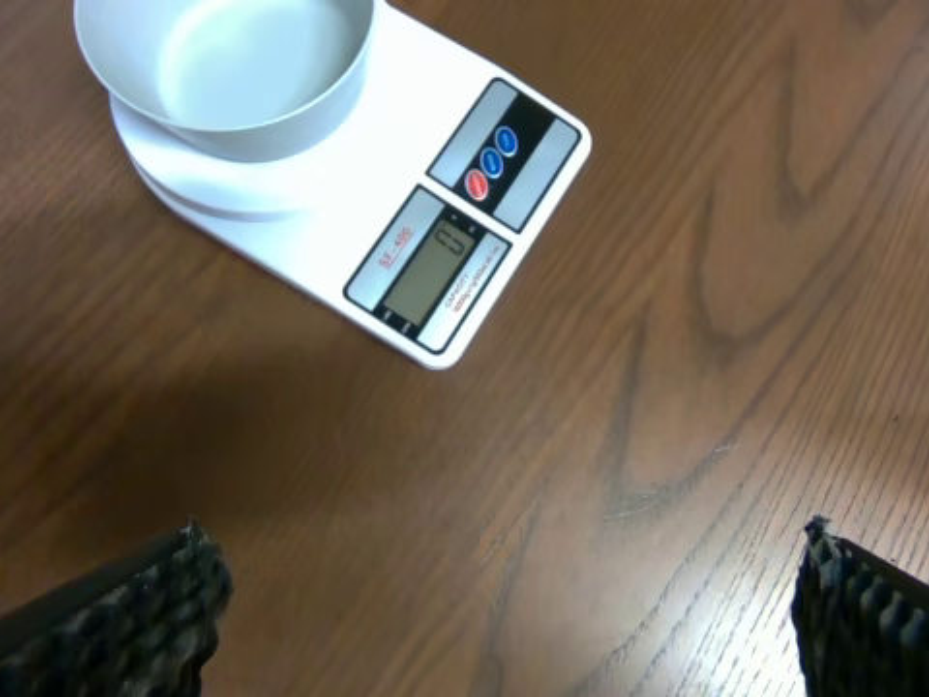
Measured against the claw, the display lies left.
The white scale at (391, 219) lies roughly 0.236 m from the fingertips.
Projected onto the approach axis, the distance from the fingertips to the display comes to 0.224 m.
